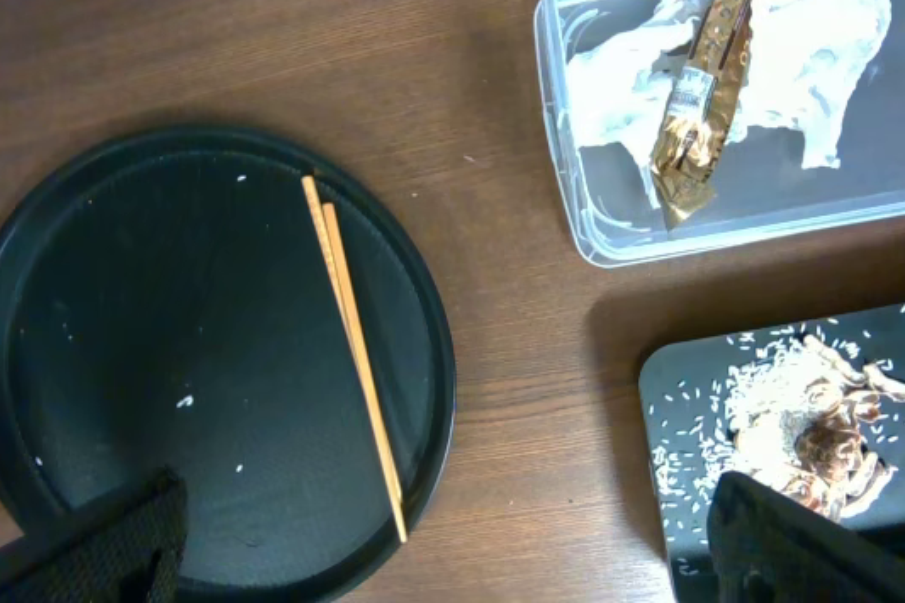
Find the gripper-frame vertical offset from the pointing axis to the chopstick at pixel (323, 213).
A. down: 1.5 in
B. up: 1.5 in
A.
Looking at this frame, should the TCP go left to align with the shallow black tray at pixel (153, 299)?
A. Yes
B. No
A.
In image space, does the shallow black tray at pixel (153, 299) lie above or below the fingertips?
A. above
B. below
A.
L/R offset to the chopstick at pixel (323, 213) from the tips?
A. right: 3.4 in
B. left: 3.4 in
B.
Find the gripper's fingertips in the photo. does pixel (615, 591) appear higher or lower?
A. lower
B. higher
A.
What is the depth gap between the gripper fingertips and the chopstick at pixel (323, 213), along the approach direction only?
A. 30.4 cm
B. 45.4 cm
A.
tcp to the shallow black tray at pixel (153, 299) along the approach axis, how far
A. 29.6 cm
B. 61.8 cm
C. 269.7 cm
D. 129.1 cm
A.
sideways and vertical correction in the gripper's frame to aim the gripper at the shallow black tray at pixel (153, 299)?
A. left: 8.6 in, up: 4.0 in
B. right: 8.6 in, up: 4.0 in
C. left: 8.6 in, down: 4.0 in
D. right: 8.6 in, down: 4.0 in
C.
